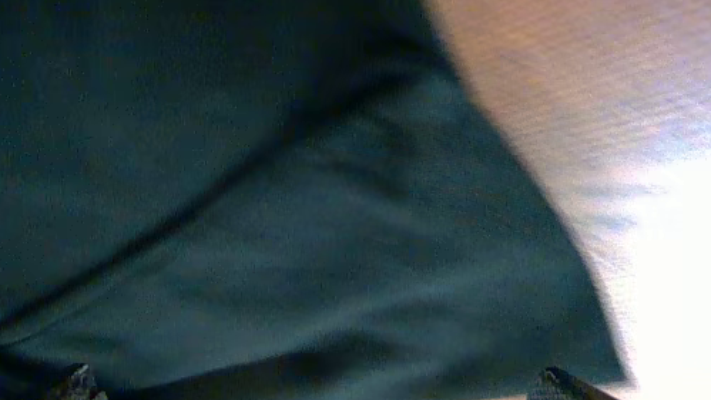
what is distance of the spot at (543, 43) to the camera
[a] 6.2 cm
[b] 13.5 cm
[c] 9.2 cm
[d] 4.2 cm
[b]

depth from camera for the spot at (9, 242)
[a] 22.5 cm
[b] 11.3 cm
[a]

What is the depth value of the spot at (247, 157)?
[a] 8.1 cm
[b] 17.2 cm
[b]

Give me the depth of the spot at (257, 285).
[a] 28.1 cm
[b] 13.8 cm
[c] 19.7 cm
[c]

